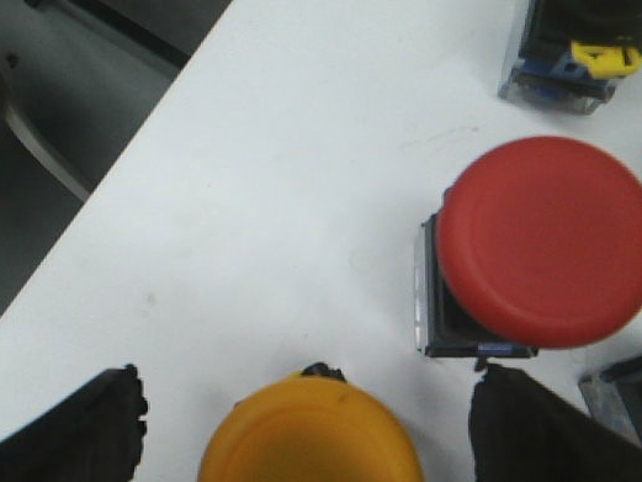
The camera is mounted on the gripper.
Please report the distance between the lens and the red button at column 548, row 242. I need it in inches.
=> About 4.1 in
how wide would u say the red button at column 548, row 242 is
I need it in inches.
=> About 1.5 in
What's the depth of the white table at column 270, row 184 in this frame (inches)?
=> About 7.4 in
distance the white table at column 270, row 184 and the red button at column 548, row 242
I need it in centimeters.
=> About 10.2 cm
